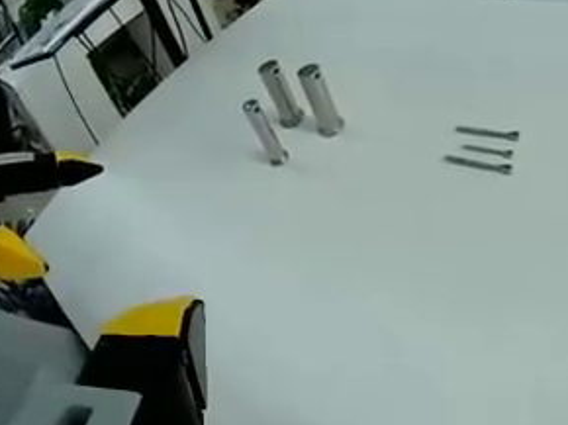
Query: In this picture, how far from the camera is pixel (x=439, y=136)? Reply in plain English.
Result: That's 312 millimetres.
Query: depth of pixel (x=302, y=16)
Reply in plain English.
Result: The depth is 602 millimetres.
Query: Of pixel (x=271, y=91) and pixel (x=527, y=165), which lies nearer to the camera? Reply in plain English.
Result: Pixel (x=527, y=165) is closer.
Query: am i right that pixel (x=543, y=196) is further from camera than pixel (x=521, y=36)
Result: Nope.
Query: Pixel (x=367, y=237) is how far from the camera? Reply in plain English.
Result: 282 millimetres.
